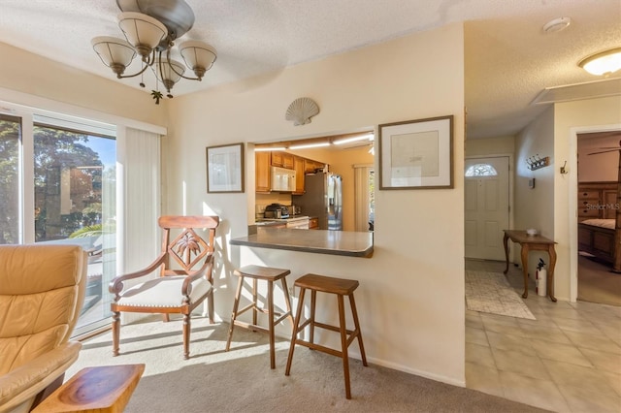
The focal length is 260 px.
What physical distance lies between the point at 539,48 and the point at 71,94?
13.1 feet

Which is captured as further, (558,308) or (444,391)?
(558,308)

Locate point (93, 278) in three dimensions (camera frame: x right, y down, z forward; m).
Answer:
(-2.21, 0.74, 2.64)

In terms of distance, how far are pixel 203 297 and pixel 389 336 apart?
1.63 meters

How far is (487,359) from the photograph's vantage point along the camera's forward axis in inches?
82.1

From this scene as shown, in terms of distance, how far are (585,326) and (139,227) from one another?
4.71m

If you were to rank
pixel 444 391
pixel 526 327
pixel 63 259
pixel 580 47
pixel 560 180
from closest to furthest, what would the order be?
pixel 63 259
pixel 444 391
pixel 580 47
pixel 526 327
pixel 560 180

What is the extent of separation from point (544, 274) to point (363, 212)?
10.7 feet

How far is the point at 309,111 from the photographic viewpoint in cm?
222

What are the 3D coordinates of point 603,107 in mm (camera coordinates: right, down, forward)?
(3360, -1142, 2971)

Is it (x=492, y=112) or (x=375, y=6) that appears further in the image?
(x=492, y=112)

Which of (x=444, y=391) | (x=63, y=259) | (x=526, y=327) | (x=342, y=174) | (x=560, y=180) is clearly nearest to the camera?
(x=63, y=259)

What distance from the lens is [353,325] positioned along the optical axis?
7.04ft

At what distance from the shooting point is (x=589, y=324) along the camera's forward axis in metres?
2.61

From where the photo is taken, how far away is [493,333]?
98.0 inches

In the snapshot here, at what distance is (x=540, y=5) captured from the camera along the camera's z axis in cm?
161

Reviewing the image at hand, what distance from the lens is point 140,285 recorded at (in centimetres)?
242

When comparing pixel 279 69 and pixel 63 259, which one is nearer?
pixel 63 259

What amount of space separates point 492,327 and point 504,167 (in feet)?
11.9

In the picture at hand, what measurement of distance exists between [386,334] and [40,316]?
217cm

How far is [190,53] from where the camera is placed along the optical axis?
166 cm

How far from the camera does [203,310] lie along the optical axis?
9.48 feet

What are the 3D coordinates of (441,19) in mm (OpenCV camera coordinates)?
(865, -1238, 1714)
